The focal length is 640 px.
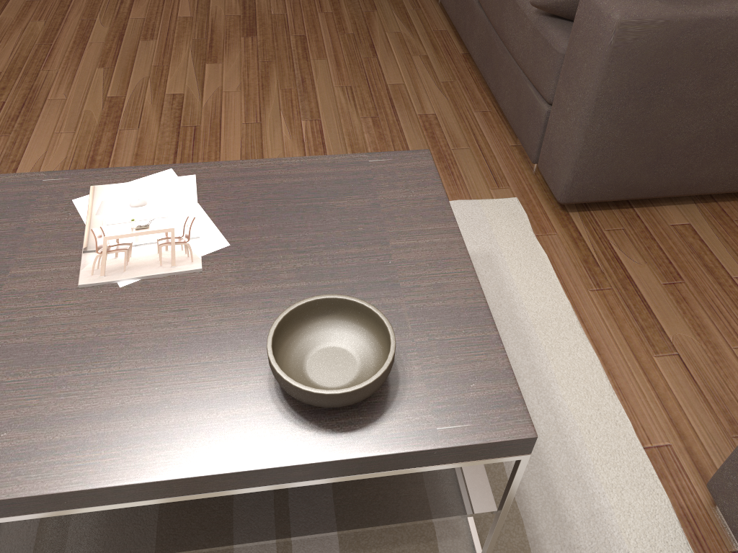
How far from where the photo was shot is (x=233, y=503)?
4.14 feet

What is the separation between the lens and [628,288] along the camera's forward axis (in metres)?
2.11

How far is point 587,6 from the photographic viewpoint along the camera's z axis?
1980mm

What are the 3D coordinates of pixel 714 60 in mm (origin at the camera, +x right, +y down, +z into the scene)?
(1068, -669, 1974)

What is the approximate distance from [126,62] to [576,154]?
7.27 ft

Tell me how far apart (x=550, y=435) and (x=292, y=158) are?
3.24ft

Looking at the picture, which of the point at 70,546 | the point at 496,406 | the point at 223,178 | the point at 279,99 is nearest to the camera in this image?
the point at 496,406

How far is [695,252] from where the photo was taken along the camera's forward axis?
7.37ft

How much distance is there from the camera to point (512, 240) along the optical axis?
225 centimetres

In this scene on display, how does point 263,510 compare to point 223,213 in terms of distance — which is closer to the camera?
point 263,510

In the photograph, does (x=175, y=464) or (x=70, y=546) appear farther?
(x=70, y=546)

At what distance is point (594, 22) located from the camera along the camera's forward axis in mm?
1944

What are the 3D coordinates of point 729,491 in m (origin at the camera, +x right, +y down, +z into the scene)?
(0.82, 0.49, 1.46)

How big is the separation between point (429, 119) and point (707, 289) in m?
1.33

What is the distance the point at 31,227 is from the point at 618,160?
5.94 ft

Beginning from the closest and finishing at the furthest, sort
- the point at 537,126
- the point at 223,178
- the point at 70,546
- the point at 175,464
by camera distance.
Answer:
the point at 175,464 < the point at 70,546 < the point at 223,178 < the point at 537,126

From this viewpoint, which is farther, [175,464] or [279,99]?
[279,99]

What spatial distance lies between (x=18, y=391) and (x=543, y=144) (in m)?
1.93

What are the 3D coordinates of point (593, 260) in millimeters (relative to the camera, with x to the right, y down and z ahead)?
(773, -56, 2201)

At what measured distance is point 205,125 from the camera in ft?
8.99

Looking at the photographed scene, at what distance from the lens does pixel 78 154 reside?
2.56 m

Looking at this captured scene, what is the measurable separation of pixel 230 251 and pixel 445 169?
4.58 feet

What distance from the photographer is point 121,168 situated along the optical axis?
156cm
